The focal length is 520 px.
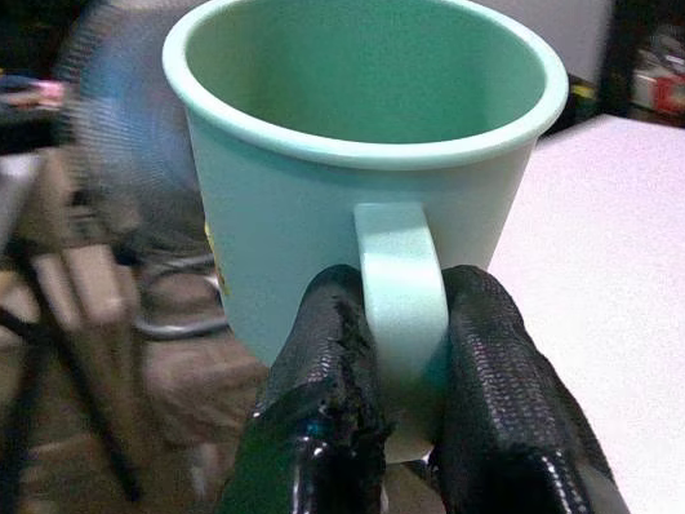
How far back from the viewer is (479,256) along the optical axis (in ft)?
0.373

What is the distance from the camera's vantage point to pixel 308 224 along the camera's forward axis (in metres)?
0.096

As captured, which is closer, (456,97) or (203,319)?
(456,97)

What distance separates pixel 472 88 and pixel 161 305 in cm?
76.8

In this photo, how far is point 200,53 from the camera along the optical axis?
0.378 feet

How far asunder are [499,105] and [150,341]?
2.379ft

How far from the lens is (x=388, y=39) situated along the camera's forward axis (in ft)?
0.461

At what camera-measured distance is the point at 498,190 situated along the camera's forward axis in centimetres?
9.9

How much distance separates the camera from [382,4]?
0.136 meters

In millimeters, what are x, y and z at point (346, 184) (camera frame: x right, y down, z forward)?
(1, -12, 87)

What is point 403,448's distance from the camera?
88 millimetres

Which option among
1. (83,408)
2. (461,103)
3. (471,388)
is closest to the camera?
(471,388)

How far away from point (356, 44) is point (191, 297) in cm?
74.3

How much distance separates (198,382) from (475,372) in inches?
27.36

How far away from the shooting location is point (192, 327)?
2.519 ft

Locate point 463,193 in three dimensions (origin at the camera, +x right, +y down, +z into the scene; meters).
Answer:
(0.021, -0.011, 0.091)

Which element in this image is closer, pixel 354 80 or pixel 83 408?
pixel 354 80

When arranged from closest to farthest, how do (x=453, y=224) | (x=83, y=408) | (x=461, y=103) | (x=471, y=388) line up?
1. (x=471, y=388)
2. (x=453, y=224)
3. (x=461, y=103)
4. (x=83, y=408)

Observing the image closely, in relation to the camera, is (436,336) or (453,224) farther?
(453,224)

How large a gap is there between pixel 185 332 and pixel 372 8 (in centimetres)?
68.7

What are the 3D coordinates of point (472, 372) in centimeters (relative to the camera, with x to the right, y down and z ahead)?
(1.6, 1.4, 6.5)

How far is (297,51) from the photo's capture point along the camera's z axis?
0.463 ft
